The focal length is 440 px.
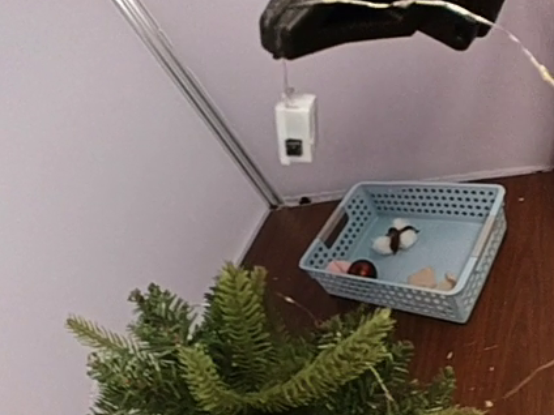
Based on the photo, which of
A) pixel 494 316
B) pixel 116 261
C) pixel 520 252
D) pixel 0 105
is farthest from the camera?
pixel 116 261

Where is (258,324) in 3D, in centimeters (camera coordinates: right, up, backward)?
(-1.0, -6.1, -22.4)

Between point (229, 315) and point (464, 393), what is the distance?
0.406m

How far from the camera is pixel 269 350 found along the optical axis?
0.234 metres

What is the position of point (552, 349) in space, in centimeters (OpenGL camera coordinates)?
(34.1, -16.9, -45.0)

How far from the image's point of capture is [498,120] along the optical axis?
71.9 centimetres

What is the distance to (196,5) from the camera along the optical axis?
0.826m

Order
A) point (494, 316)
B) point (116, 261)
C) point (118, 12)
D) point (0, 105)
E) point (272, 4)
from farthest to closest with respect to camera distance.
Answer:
point (118, 12) > point (116, 261) > point (0, 105) > point (494, 316) > point (272, 4)

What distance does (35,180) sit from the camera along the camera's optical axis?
0.691 metres

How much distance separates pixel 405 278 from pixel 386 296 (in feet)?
0.225

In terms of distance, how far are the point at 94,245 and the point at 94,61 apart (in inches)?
14.43

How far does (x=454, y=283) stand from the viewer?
0.596 metres

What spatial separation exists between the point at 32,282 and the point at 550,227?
0.842 m

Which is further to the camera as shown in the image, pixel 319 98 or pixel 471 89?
pixel 319 98

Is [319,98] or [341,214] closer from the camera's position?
[341,214]

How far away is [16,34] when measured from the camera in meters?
0.679

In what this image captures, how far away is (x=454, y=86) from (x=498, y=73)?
8.6cm

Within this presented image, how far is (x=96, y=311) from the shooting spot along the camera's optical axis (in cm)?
74.1

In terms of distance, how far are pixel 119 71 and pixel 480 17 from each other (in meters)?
0.825

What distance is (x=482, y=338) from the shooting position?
0.521 meters

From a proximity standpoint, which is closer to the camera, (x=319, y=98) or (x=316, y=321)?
(x=316, y=321)

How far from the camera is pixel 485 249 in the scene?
0.562 meters

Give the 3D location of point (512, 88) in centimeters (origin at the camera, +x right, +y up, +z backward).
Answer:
(39.9, 21.5, -66.5)
